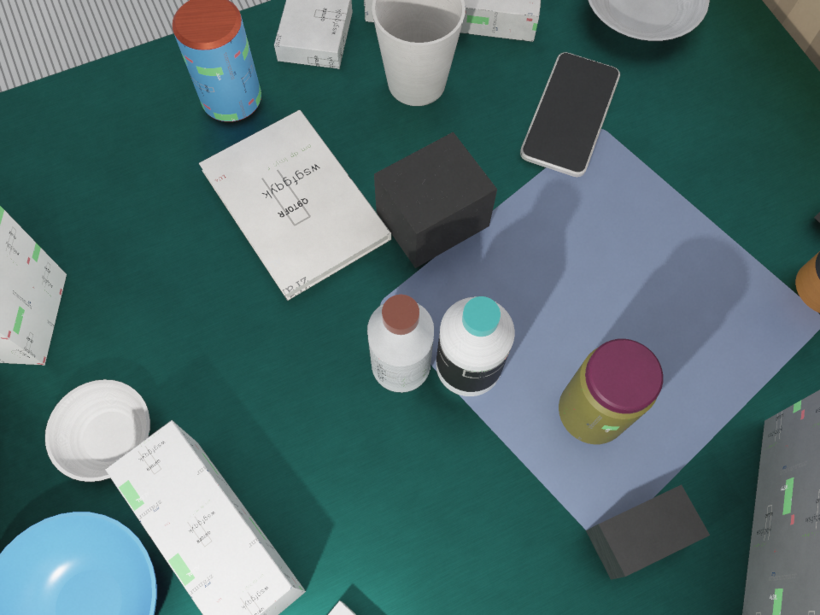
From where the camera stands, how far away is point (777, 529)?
63.2 cm

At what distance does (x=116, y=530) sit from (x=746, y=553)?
0.54 metres

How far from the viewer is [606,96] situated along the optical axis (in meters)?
0.85

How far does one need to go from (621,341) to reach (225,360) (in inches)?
14.41

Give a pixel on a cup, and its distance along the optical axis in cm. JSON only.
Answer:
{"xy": [418, 61], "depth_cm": 76.8}

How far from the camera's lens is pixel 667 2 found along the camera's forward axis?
35.57 inches

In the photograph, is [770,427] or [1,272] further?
[770,427]

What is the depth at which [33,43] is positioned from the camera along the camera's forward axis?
5.851 ft

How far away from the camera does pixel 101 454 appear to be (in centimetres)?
69.9

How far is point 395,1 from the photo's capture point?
0.79 m

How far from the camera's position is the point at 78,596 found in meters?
0.65

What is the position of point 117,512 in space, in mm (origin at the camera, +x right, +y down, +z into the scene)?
(-259, 181, 684)

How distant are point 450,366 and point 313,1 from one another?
1.528 ft

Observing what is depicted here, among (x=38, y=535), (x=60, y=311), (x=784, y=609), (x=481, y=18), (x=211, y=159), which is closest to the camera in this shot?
(x=784, y=609)

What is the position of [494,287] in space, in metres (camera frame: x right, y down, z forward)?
(0.084, -0.020, 0.769)

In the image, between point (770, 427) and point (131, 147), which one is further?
point (131, 147)

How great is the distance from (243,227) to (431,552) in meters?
0.36

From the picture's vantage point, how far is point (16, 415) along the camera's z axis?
0.72 metres
